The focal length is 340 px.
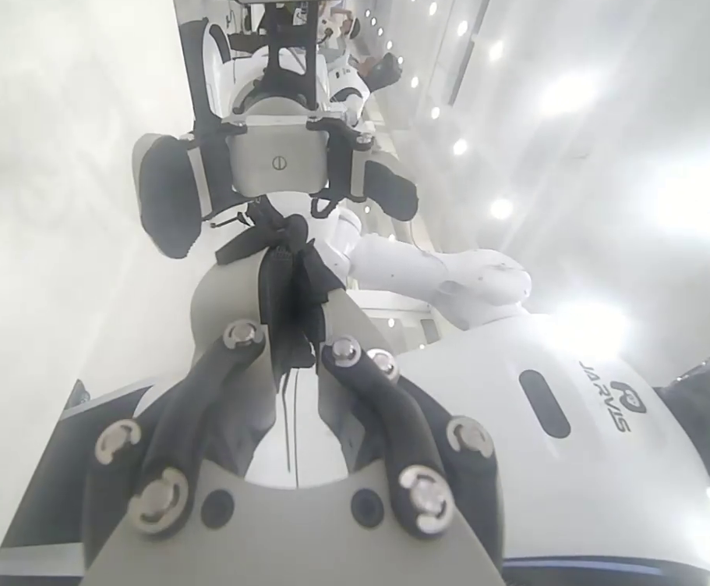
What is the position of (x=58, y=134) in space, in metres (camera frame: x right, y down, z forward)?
(-0.262, -0.139, 0.257)

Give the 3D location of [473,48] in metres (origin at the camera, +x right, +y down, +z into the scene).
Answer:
(1.643, -3.507, 4.961)

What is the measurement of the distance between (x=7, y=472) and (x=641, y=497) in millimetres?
517

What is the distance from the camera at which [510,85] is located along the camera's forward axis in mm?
4561

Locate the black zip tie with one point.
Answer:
(286, 236)

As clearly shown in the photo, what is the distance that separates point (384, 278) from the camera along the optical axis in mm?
572

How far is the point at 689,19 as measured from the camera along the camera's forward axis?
313.8 cm

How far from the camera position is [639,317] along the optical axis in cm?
386.4

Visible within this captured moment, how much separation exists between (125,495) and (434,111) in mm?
6560

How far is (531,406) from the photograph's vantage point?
406mm

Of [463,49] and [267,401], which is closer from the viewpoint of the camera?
[267,401]

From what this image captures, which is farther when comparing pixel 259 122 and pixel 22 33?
pixel 22 33

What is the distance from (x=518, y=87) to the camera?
446.3cm

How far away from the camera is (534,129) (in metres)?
4.406

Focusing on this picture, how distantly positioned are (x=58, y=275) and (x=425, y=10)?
6.947 meters

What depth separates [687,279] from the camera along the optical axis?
3.481 meters

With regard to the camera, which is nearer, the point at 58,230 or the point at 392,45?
the point at 58,230

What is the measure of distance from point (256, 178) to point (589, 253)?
184.91 inches
